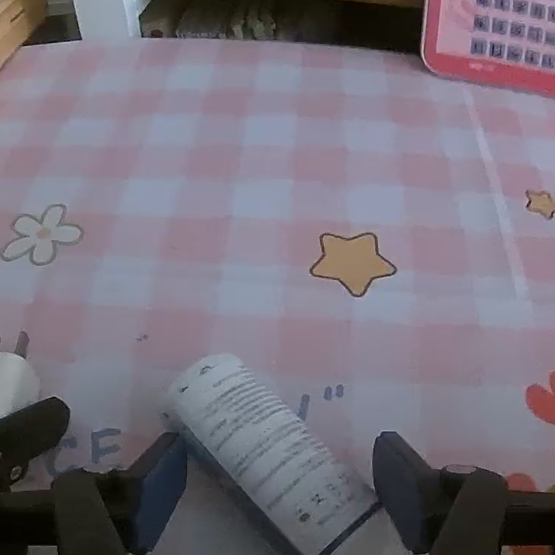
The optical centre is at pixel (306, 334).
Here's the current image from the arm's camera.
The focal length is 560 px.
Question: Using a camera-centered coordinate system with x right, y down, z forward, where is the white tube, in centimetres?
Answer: (-0.2, 3.6, 14.9)

